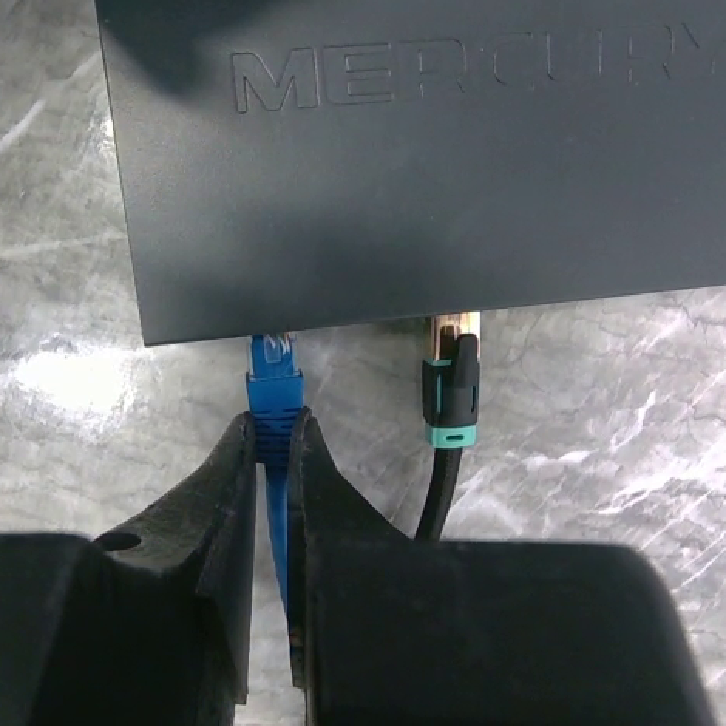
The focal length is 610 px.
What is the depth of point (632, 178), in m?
0.13
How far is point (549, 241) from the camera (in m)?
0.13
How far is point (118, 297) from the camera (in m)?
0.15
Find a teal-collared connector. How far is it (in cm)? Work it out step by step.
Location: (451, 377)
Endpoints: (424, 391), (478, 391)
Size in pixels = 478 - 424 = 54 px
Physical size ≈ 1.3 cm
Distance = focal length * physical size / size in pixels = 610 * 1.3 / 54 = 14.7 cm
